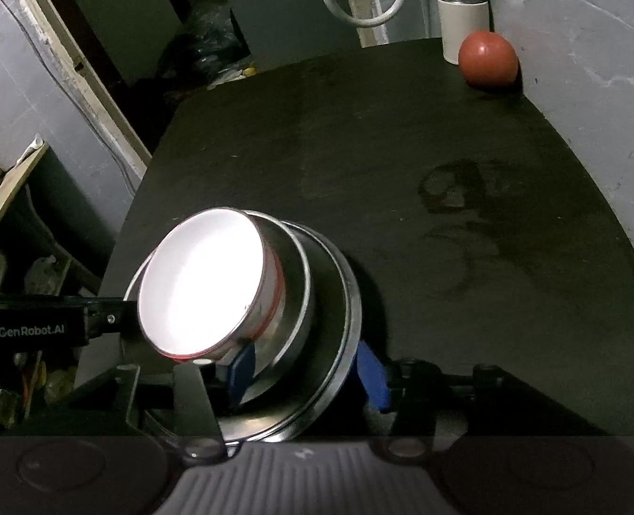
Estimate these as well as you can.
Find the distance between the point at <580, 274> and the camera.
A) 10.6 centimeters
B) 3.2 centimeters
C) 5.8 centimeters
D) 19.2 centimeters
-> D) 19.2 centimeters
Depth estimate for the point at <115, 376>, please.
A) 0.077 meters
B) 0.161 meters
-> A) 0.077 meters
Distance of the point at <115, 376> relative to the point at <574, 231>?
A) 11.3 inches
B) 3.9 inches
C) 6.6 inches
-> A) 11.3 inches
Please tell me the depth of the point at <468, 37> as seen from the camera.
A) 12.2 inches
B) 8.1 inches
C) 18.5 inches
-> A) 12.2 inches
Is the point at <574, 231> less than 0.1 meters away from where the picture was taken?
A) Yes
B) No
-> B) No
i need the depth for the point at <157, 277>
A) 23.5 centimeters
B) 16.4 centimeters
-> B) 16.4 centimeters
